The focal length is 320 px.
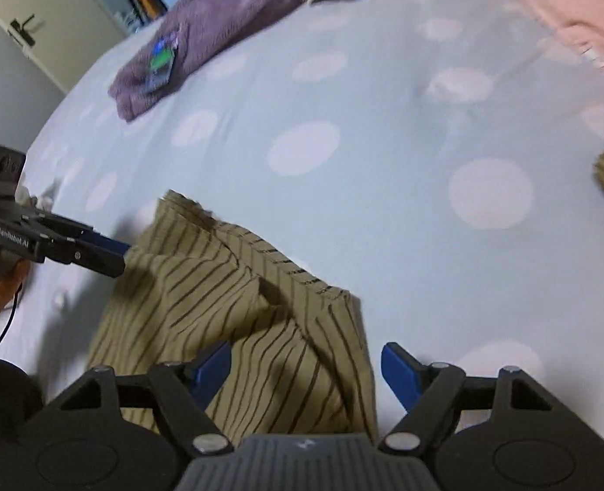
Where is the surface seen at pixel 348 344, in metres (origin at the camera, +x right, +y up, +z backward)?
(0.028, -0.060, -0.193)

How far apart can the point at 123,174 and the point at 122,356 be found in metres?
0.279

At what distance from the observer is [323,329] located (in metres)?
0.200

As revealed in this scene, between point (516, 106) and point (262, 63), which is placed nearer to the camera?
point (516, 106)

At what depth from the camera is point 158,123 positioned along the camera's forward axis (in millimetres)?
437

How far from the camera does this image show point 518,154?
0.705 feet

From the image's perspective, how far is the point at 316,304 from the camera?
211 mm

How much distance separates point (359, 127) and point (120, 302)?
271 millimetres

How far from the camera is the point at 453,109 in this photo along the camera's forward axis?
0.256 m

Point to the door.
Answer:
(29, 24)

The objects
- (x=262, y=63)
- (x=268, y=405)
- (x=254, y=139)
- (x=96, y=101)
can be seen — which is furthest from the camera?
(x=96, y=101)

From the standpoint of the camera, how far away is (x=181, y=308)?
0.235 m

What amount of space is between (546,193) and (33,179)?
101.0cm

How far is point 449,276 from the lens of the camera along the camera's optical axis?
19.4cm

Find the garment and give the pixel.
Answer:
(243,308)

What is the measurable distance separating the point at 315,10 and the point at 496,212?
474 mm

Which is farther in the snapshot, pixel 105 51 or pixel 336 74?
pixel 105 51

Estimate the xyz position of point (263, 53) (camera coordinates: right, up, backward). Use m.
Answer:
(-0.058, 0.286, -0.427)

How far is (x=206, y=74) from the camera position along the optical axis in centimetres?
46.2

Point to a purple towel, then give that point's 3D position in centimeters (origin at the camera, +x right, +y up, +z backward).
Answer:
[217, 29], at (-14.7, 37.8, -46.8)
